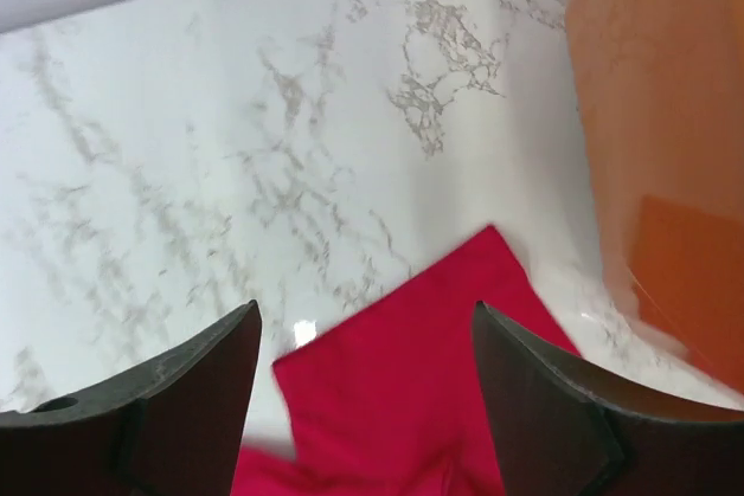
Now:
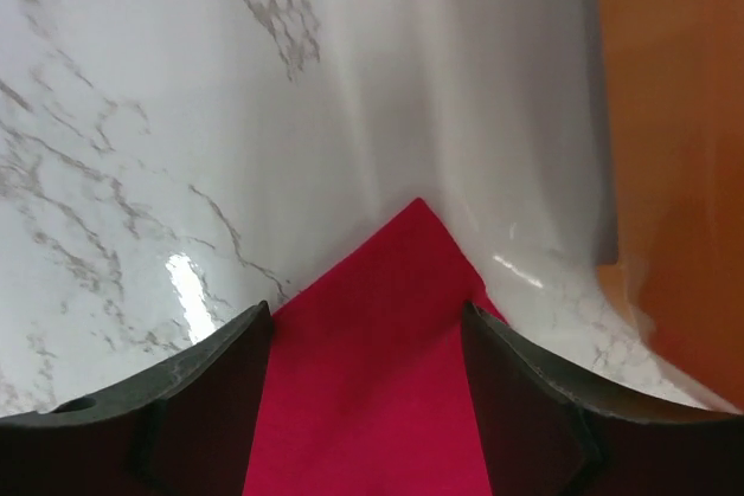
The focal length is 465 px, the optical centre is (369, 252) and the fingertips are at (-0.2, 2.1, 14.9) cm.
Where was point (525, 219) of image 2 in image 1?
[556, 241]
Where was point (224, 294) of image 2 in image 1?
[381, 269]
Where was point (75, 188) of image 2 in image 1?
[315, 208]
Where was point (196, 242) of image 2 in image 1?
[369, 240]
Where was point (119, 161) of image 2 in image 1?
[338, 195]
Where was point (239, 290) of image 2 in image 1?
[389, 268]
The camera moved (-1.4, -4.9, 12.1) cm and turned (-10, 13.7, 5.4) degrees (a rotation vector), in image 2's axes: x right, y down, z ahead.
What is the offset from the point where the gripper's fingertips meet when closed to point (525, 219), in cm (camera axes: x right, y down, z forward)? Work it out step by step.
Match in image 1: (556, 241)
Lens distortion: small
Corrected for the turn = (556, 241) rotated by (10, -13.7, -5.4) degrees = (433, 150)
Shift in x = 433 - 525 = -92 px
Pixels from centre = 433 - 369 = 64 px
Depth = (focal length × move right - pixels from centre × move ahead) / shift = (465 × (-1.4) - 64 × 12.1) / (-92) = (-651 - 774.4) / (-92) = -1425.4 / (-92) = 15.5 cm
Right of the camera = (x - centre x) × depth / focal length = (525 - 369) × 15.5 / 465 = 5.2 cm
Down from the camera = (y - centre y) × depth / focal length = (219 - 252) × 15.5 / 465 = -1.1 cm
From the fingertips = (right, down, depth) - fingertips = (5.2, -1.1, 15.5) - (-0.2, 2.1, 14.9) = (5.4, -3.2, 0.6) cm
Would closing now pinch that exact spot? no
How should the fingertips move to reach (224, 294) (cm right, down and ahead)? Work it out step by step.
Match in image 1: (381, 269)
Lens distortion: small
Corrected for the turn = (381, 269) rotated by (10, -13.7, -5.4) degrees = (265, 191)
Shift in y = 191 - 294 = -103 px
Pixels from centre = 191 - 252 = -61 px
Depth = (focal length × move down - pixels from centre × move ahead) / shift = (465 × (-4.9) - (-61) × 12.1) / (-103) = (-2278.5 - (-738.1)) / (-103) = -1540.4 / (-103) = 15.0 cm
Right of the camera = (x - centre x) × depth / focal length = (224 - 369) × 15.0 / 465 = -4.7 cm
Down from the camera = (y - centre y) × depth / focal length = (294 - 252) × 15.0 / 465 = 1.4 cm
From the fingertips = (right, down, depth) - fingertips = (-4.7, 1.4, 15.0) - (-0.2, 2.1, 14.9) = (-4.5, -0.7, 0.1) cm
Would closing now pinch that exact spot? maybe
